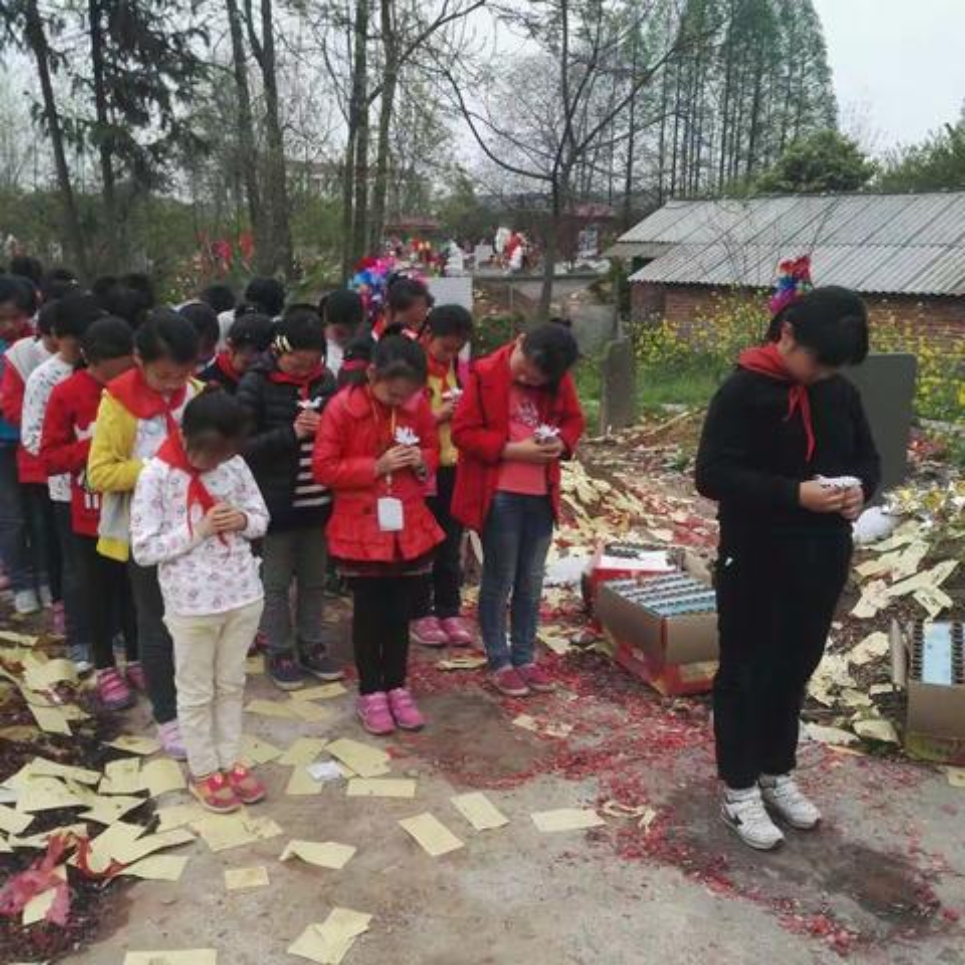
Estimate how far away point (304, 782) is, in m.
3.789
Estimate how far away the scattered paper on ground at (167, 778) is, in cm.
379.7
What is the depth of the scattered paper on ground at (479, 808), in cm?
360.2
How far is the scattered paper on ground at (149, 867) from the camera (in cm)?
321.9
